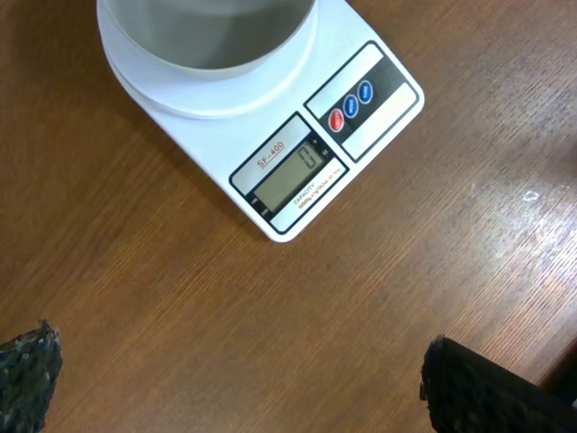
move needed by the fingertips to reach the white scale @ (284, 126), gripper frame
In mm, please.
Move the gripper 25mm to the right, 9mm up and 200mm forward.
